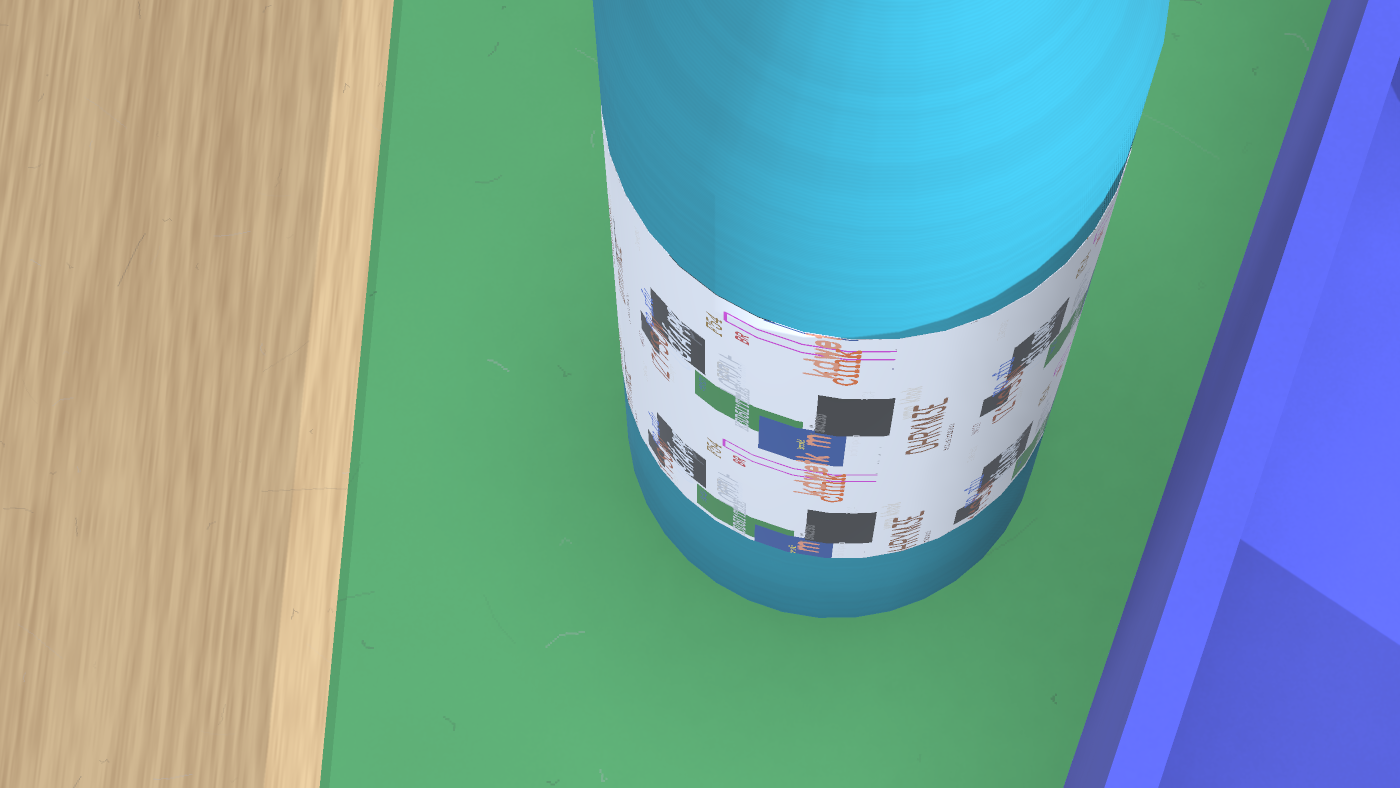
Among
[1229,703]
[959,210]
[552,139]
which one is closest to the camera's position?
[959,210]

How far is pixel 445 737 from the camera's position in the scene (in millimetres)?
588

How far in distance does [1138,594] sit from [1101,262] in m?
0.095

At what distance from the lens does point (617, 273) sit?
510 millimetres

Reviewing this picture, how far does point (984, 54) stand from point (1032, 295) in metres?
0.067

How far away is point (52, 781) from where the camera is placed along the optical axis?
1.257 m

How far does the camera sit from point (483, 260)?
0.617 m

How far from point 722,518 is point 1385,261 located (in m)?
0.145

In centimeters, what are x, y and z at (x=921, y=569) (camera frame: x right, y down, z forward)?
(3.9, 3.1, 57.4)

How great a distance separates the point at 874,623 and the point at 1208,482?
17.5 centimetres

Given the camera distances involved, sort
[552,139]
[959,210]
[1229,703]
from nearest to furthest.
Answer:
1. [959,210]
2. [1229,703]
3. [552,139]

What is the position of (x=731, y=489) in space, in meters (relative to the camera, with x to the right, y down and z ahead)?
(0.005, 0.016, 0.537)

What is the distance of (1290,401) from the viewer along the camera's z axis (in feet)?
1.983

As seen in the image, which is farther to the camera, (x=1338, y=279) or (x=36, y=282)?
(x=36, y=282)

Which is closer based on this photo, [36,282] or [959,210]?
[959,210]

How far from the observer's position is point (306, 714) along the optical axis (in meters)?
1.265

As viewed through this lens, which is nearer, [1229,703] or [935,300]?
[935,300]

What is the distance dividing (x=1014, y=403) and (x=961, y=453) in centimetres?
1.3

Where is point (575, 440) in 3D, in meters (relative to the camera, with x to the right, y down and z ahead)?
(-0.023, 0.009, 0.606)

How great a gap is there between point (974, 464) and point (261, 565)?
0.791 metres

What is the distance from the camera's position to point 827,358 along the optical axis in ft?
1.513

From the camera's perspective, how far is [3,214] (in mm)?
1333

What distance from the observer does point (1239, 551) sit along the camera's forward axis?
59.5cm
